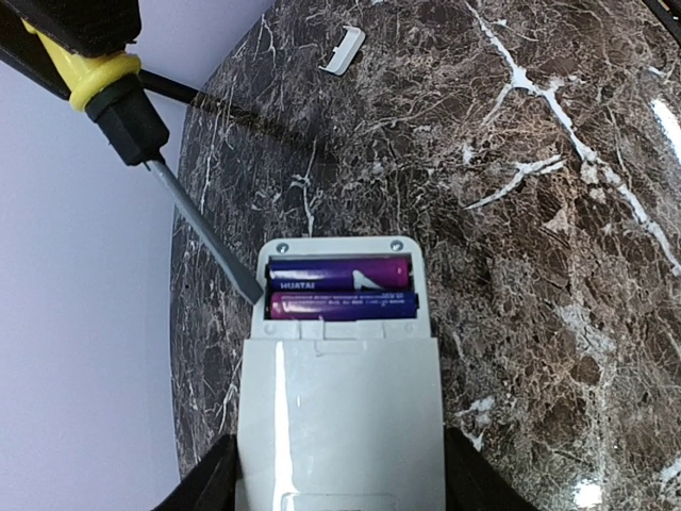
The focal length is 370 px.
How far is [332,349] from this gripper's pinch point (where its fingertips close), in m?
0.029

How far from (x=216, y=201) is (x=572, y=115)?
0.449 meters

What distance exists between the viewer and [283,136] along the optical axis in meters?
0.400

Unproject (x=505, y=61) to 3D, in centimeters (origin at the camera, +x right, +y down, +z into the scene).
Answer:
(12.4, -13.9, 21.4)

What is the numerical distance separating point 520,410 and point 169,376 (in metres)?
0.561

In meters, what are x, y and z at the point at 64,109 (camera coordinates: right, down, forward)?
(-0.532, -0.294, 0.550)

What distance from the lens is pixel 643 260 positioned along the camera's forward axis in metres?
0.141

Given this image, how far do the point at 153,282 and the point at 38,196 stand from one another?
0.269m

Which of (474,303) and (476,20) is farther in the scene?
(476,20)

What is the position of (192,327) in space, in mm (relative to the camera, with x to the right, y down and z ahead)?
(-203, 102, 498)

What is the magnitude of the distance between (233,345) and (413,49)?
36.2 cm

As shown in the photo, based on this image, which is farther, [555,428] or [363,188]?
[363,188]

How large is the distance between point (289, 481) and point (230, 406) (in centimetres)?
35.6

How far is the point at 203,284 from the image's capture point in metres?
0.486

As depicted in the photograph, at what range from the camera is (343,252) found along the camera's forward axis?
113 mm

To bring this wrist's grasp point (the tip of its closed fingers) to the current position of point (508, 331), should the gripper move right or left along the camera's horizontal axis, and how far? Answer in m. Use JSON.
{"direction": "right", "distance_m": 0.100}

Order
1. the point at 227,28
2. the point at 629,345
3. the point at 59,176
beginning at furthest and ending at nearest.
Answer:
1. the point at 227,28
2. the point at 59,176
3. the point at 629,345

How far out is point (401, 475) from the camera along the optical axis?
7.8 cm

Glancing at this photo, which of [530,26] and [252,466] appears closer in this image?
[252,466]

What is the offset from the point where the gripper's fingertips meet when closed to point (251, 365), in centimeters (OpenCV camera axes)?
(-2.4, -2.4, 0.3)

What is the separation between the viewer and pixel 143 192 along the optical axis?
2.091ft

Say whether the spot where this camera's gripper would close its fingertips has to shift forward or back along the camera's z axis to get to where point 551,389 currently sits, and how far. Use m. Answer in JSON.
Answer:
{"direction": "forward", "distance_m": 0.075}

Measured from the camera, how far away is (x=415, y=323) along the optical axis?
101 mm

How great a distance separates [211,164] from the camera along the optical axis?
21.36 inches

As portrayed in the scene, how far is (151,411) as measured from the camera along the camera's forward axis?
1.722ft

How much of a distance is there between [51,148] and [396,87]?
62.5 centimetres

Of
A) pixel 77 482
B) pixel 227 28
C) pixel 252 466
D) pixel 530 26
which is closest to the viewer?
pixel 252 466
